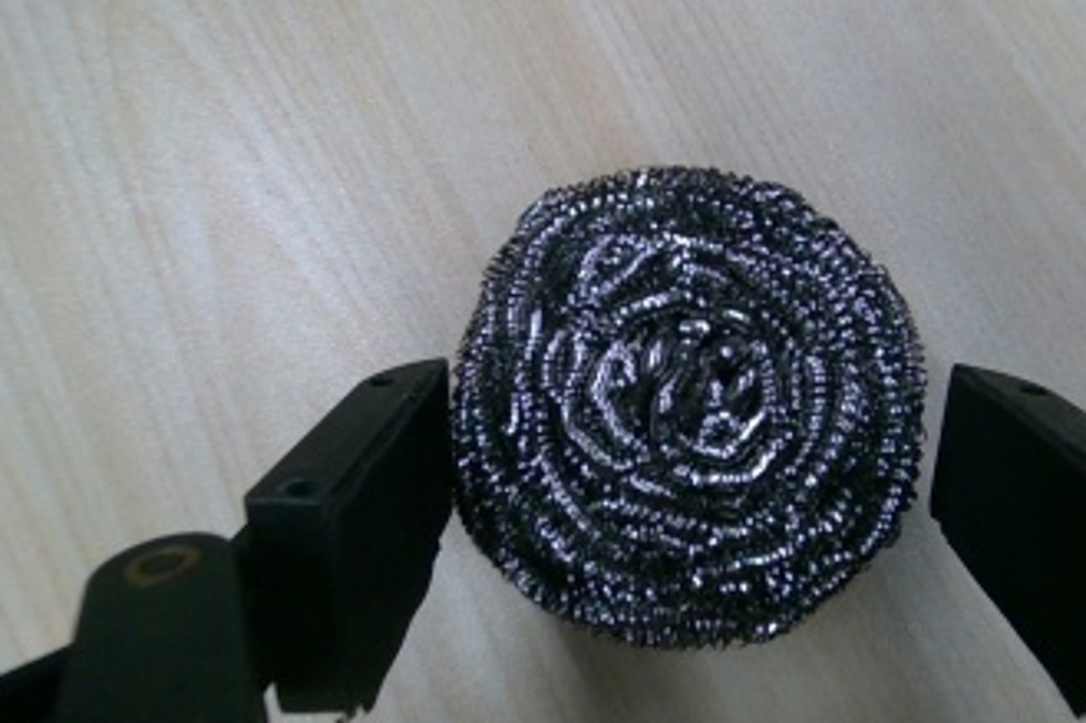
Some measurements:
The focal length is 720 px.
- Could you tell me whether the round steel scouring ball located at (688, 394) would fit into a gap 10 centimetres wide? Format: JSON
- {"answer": true}
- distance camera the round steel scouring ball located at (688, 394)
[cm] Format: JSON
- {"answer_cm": 7.8}
